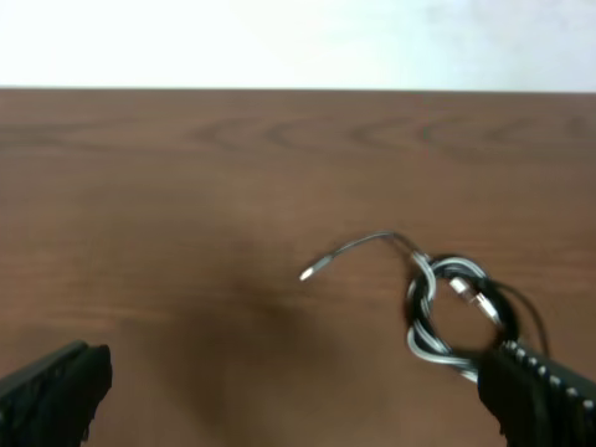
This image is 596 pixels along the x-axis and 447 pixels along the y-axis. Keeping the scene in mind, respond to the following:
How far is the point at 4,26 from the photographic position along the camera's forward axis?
474mm

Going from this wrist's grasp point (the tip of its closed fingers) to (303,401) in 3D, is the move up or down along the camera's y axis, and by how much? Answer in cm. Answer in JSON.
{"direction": "down", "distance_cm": 11.0}

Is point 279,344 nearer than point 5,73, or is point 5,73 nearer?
point 279,344

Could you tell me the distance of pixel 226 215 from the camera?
43.4 cm

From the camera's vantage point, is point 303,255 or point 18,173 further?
point 18,173

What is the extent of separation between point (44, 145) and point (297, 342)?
378 millimetres

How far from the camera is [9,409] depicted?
2.64 inches

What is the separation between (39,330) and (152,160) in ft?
0.72

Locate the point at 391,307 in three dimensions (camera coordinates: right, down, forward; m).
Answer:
(0.089, 0.080, 0.384)

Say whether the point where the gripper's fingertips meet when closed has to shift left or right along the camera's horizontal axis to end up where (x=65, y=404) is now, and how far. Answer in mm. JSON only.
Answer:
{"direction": "left", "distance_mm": 47}

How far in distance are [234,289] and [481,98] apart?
485 mm

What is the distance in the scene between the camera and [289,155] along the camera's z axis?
19.68 inches

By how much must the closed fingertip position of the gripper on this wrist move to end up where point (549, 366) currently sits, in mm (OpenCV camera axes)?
(50, -6, -17)

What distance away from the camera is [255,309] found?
0.37 meters

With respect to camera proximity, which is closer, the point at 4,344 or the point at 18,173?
the point at 4,344

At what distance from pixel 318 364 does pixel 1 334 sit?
0.27 m

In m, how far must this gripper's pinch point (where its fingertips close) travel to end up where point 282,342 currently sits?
0.27

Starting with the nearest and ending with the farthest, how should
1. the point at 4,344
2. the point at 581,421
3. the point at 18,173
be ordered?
the point at 581,421 < the point at 4,344 < the point at 18,173

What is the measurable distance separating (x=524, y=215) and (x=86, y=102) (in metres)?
0.57

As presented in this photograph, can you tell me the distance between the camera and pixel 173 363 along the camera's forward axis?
334 mm

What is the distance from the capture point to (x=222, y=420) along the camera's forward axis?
12.25 inches

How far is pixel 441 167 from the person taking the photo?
0.51 m

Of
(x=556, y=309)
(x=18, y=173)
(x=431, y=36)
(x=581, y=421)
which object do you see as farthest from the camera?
(x=431, y=36)

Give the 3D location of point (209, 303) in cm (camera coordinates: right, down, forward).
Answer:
(-8.1, 7.3, 37.0)

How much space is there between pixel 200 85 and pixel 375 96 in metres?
0.25

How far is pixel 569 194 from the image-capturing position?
1.646 feet

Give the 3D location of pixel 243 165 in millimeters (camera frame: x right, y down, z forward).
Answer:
(-64, -69, 482)
